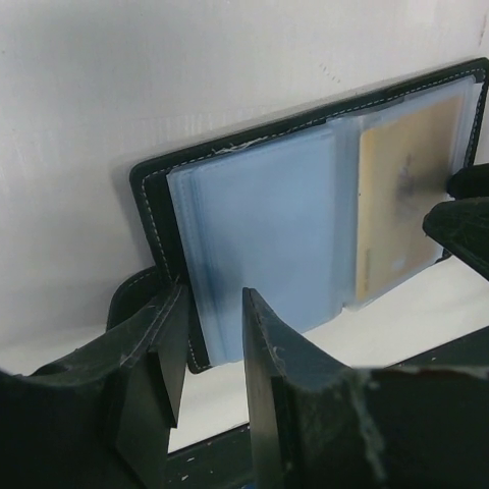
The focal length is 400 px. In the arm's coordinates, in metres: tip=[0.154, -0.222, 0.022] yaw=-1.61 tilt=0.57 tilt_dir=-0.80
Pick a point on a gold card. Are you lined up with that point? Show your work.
Gold card: pixel (405, 153)
Going straight down, the gripper lands at: (208, 284)
Offset right in the image ~ 0.087 m
Offset up in the image ~ 0.042 m
Image right, in the arm's axes = (cos(yaw), sin(yaw)) = (cos(-1.61), sin(-1.61)) = (-0.039, -0.999)
Image up, in the arm's axes = (-sin(yaw), cos(yaw)) = (0.999, -0.039)
Move = offset right * image right + offset up * image up = 0.087 * (-0.039, -0.999) + 0.042 * (0.999, -0.039) = (0.039, -0.089) m
New position = tip + move = (0.154, -0.222) + (0.039, -0.089) = (0.193, -0.311) m
Distance to move = sqrt(0.039**2 + (-0.089)**2) = 0.097 m
Lined up (within 0.02 m)? 0.097 >= 0.02, so no
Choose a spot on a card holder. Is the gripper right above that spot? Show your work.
Card holder: pixel (260, 208)
Going straight down, the gripper lands at: (208, 284)
Offset right in the image ~ 0.022 m
Offset up in the image ~ 0.028 m
Image right, in the arm's axes = (cos(yaw), sin(yaw)) = (cos(-1.61), sin(-1.61)) = (-0.039, -0.999)
Image up, in the arm's axes = (-sin(yaw), cos(yaw)) = (0.999, -0.039)
Move = offset right * image right + offset up * image up = 0.022 * (-0.039, -0.999) + 0.028 * (0.999, -0.039) = (0.027, -0.023) m
New position = tip + move = (0.154, -0.222) + (0.027, -0.023) = (0.181, -0.245) m
Distance to move = sqrt(0.027**2 + (-0.023)**2) = 0.035 m
Lined up (within 0.02 m)? 0.035 >= 0.02, so no
